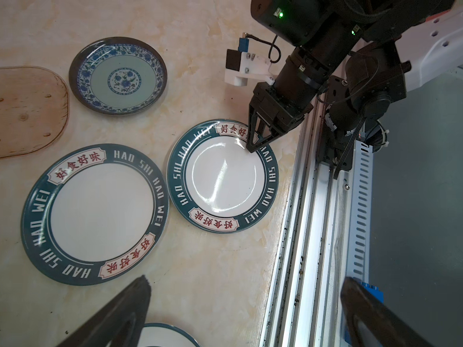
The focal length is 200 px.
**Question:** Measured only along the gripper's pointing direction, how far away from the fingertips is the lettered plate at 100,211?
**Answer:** 0.174 m.

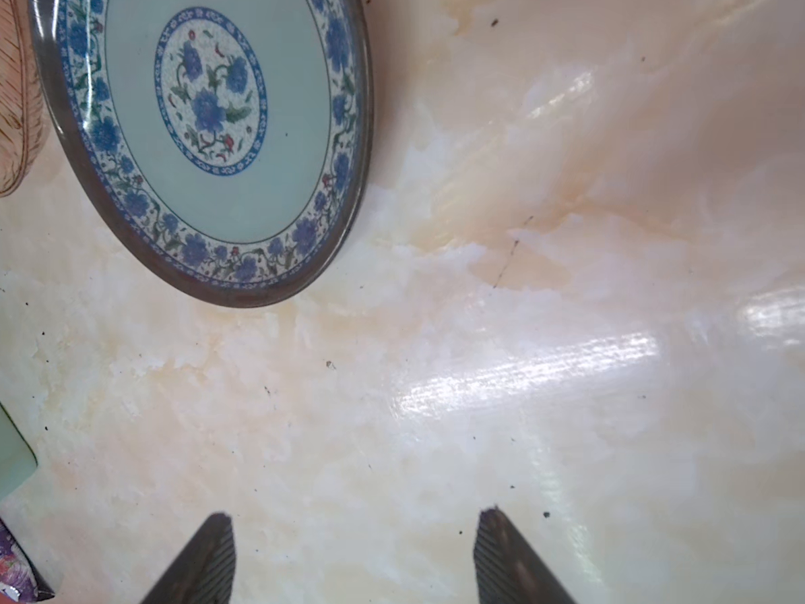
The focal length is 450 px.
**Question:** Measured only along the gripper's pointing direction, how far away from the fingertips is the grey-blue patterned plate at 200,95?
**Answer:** 0.119 m.

